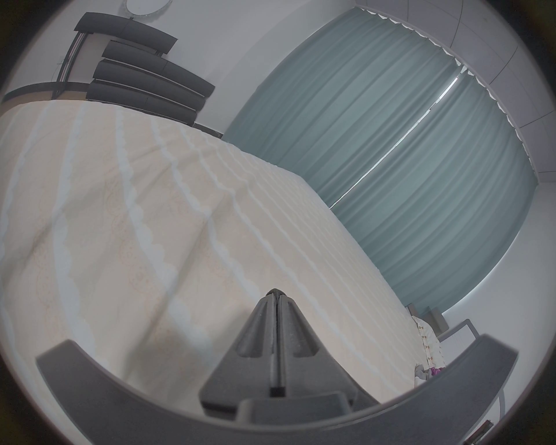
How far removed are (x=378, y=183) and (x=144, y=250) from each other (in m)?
1.451

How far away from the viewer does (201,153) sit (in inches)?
11.16

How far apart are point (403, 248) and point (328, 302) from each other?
1313mm

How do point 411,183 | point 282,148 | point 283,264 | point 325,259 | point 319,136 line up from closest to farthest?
point 283,264 < point 325,259 < point 411,183 < point 319,136 < point 282,148

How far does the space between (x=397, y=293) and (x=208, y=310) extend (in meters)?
1.689

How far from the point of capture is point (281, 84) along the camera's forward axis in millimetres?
1372

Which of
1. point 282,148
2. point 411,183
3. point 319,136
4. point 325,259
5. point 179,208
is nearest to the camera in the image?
point 179,208

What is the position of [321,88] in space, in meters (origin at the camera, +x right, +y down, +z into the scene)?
(0.450, -1.382, 1.194)

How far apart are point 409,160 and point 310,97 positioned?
113.6 centimetres

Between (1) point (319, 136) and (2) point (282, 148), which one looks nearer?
(1) point (319, 136)

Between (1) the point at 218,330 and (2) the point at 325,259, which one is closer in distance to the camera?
(1) the point at 218,330

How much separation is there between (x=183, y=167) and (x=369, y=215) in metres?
1.354

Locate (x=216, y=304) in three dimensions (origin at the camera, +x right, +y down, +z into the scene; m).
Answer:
(-0.055, 0.074, 0.119)

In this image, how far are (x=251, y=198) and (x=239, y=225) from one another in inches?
3.99

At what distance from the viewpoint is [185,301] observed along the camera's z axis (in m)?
0.101

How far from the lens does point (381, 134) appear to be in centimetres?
103.6

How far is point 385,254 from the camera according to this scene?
114.6cm

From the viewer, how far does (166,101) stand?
3.260 feet

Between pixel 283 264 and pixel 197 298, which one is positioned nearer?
pixel 197 298

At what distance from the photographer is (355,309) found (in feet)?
0.959

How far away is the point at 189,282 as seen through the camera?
0.375ft

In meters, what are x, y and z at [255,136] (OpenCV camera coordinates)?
(-0.263, -1.027, 1.628)

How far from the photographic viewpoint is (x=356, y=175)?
119.3 centimetres
